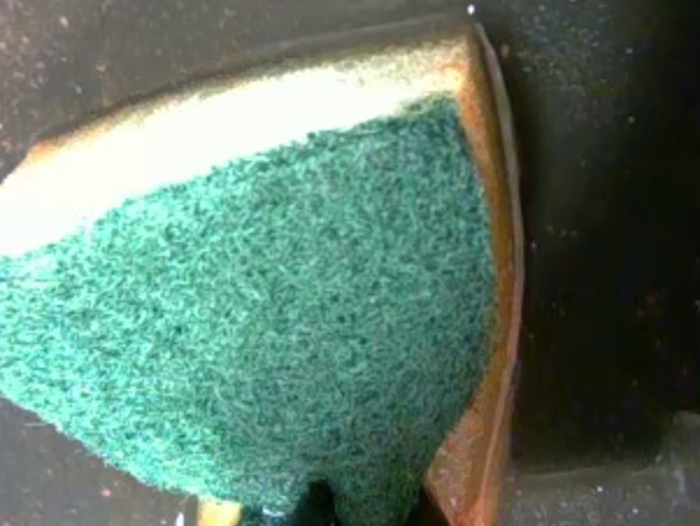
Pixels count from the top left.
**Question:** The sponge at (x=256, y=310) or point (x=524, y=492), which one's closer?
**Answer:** the sponge at (x=256, y=310)

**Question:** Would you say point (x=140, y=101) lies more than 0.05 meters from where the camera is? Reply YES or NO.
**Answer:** YES

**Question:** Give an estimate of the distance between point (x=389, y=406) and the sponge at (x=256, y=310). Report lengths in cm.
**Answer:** about 1.8 centimeters

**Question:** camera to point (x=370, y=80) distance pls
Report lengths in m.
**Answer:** about 0.077 meters

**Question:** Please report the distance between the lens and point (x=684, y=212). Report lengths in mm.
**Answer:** about 82 millimeters

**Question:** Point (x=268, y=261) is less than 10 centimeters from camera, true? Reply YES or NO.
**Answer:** YES

